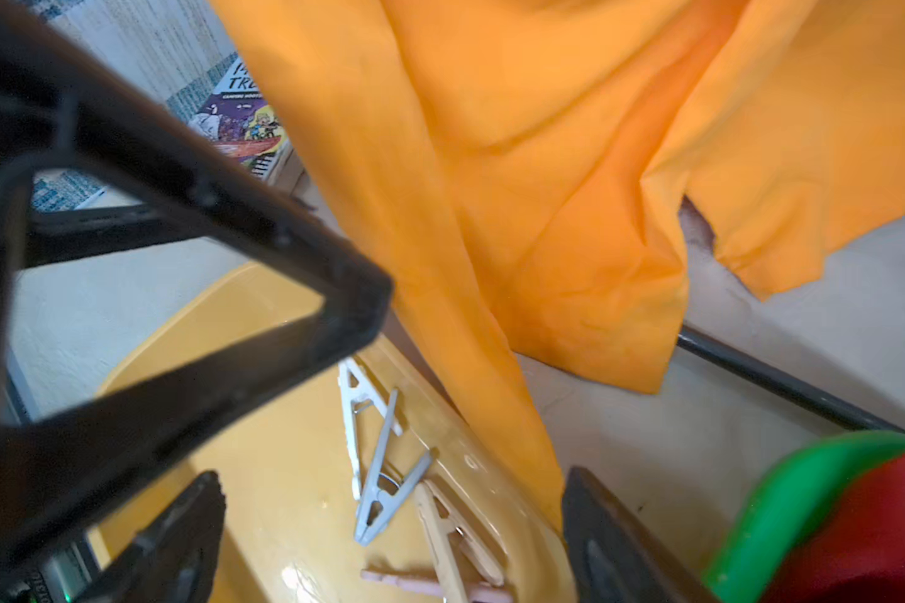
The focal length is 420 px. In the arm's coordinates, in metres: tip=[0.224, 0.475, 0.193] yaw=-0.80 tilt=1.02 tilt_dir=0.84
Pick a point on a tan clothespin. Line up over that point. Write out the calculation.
Tan clothespin: at (446, 524)
Where the gripper would land: (427, 524)
Error right in the picture ≈ 0.010 m
Error up in the picture ≈ 0.000 m
Picture right, in the arm's axes = (cos(yaw), sin(yaw)) = (cos(-0.80), sin(-0.80)) = (0.697, -0.717)
Picture up, in the arm's axes = (-sin(yaw), cos(yaw)) = (0.717, 0.697)
Move = error right × picture right + error up × picture up = 0.010 × (0.697, -0.717) + 0.000 × (0.717, 0.697) = (0.007, -0.007) m
New position = tip + move = (0.224, 0.475) + (0.007, -0.007) = (0.231, 0.468) m
Distance to move = √(0.007² + (-0.007)²) = 0.010 m
Lined up to begin with (within 0.02 m)? 0.010 < 0.02, so yes
